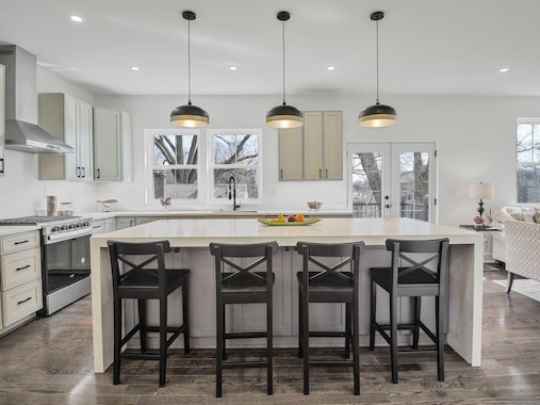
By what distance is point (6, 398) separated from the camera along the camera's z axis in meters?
1.96

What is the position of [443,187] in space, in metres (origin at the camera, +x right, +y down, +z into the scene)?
(2.90, -0.26, 5.29)

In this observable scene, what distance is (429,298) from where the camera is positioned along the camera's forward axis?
2.53 meters

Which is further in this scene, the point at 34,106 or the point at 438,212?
the point at 438,212

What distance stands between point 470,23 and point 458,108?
2.63 m

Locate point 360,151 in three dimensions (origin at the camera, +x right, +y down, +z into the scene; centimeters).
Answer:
(151, -84, 530)

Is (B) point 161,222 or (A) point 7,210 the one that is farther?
(A) point 7,210

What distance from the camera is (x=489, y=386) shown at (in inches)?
78.6

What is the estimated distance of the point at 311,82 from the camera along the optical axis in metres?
4.58

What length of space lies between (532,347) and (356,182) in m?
3.28

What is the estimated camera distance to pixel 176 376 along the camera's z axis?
84.5 inches

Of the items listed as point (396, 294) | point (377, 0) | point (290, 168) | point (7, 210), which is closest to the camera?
point (396, 294)

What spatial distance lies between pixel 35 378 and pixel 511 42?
17.0ft

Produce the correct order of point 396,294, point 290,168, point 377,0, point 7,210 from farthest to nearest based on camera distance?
point 290,168 > point 7,210 > point 377,0 > point 396,294

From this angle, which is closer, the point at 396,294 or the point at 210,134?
the point at 396,294

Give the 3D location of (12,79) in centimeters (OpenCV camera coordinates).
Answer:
(-274, -131, 343)

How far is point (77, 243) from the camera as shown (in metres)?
3.65

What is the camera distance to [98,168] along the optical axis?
465 cm

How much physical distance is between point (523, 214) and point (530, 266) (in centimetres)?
110

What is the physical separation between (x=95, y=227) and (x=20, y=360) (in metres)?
1.92

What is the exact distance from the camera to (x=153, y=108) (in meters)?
5.23

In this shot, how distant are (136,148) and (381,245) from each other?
4.38 metres

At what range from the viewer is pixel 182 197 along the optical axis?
533 centimetres
